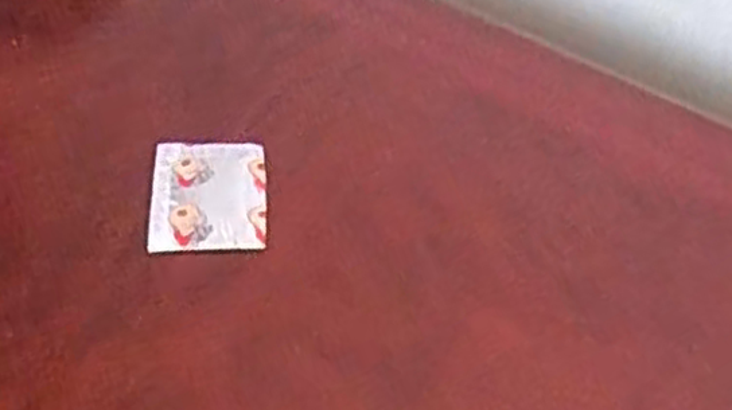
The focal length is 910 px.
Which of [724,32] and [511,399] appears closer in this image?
[511,399]

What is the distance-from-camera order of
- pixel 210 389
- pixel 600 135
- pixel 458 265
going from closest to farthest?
pixel 210 389 < pixel 458 265 < pixel 600 135

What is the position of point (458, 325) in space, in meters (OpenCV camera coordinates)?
(0.033, 0.043, 0.320)

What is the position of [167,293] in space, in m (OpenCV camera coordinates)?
(-0.069, 0.031, 0.320)

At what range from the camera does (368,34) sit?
451 mm

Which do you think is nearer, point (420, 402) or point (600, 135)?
point (420, 402)

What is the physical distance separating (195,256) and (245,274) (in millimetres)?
20

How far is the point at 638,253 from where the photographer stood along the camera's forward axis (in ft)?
1.11

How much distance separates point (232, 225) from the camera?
1.113ft

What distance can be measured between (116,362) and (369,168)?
0.433ft

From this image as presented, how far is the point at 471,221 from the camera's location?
357 mm

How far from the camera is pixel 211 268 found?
32.9cm

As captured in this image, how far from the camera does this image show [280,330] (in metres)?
0.31

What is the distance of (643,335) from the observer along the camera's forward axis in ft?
1.02

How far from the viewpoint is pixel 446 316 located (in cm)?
32.3

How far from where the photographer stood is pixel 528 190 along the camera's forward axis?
14.40 inches

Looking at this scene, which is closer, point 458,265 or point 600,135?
point 458,265

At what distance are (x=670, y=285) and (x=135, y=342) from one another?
190 mm

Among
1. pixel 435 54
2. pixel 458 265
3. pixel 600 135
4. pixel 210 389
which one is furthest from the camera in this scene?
pixel 435 54

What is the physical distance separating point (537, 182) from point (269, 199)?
10.9 cm

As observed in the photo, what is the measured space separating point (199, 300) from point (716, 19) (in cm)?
31.2

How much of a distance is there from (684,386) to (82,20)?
1.239 feet

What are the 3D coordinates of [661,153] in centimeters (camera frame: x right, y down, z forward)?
(12.9, -2.2, 39.0)
